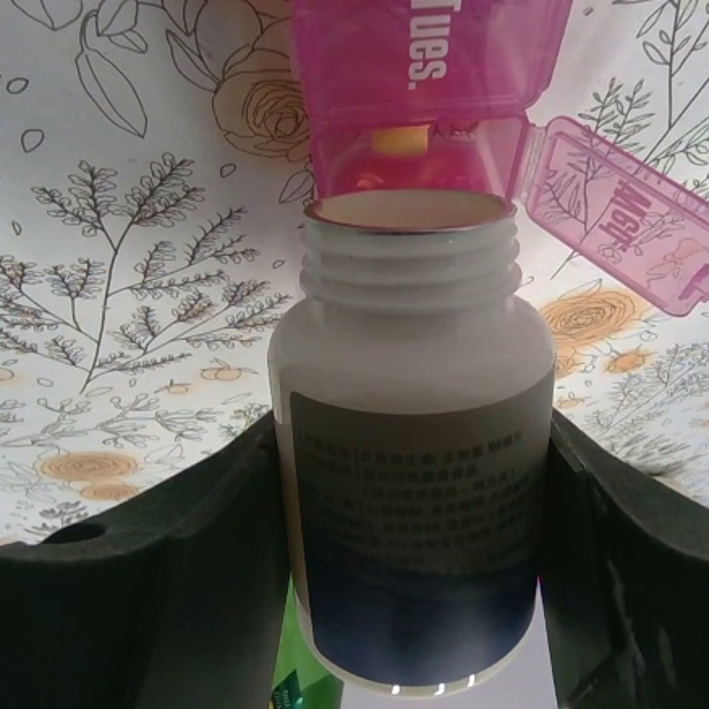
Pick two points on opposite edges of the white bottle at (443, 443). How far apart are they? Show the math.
Physical span ≈ 4.5 cm
Edges: (279, 443), (546, 443)
Apparent span = 546 − 279 = 267 px
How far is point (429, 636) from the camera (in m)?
0.108
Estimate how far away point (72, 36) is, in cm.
10.5
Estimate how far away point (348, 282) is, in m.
0.092
